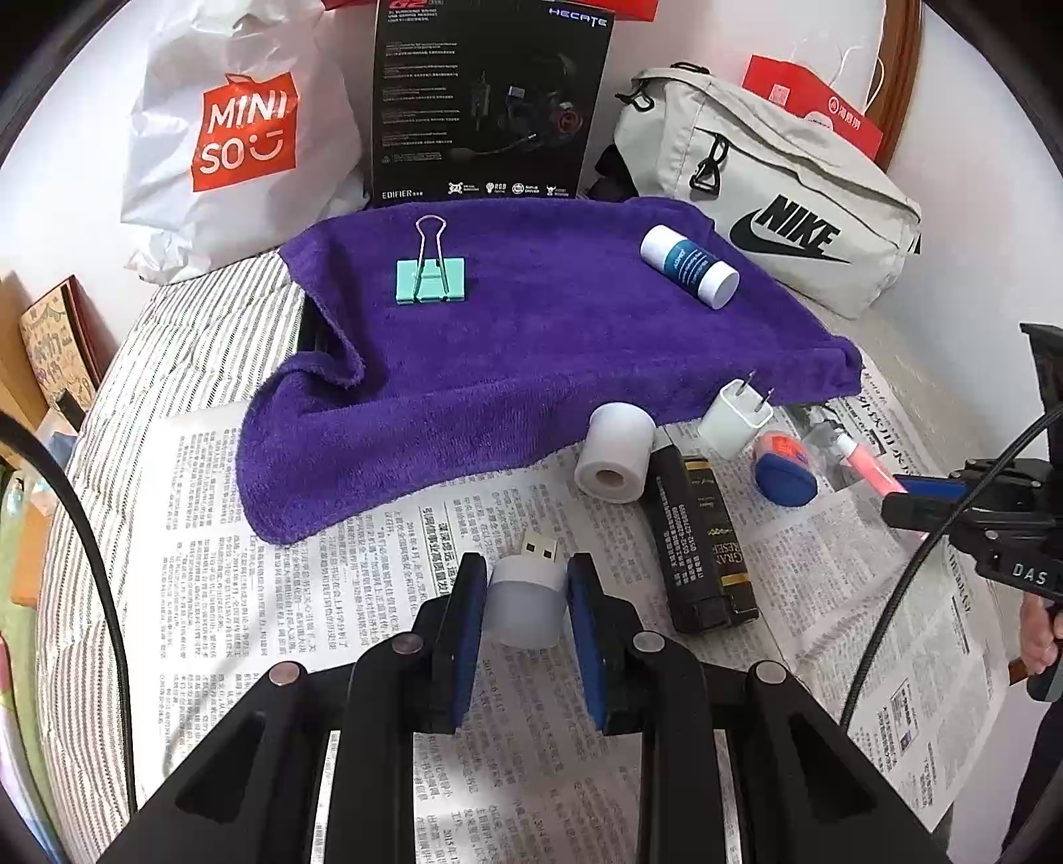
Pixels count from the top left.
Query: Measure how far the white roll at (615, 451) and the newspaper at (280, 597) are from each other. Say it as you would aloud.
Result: Fourteen centimetres
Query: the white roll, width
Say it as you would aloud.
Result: Three centimetres
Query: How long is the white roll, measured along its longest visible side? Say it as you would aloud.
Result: Four centimetres
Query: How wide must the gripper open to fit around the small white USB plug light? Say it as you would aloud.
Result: Two centimetres
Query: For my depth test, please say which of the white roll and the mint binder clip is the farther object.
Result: The mint binder clip
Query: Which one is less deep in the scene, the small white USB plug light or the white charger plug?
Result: The small white USB plug light
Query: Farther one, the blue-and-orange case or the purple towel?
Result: The purple towel
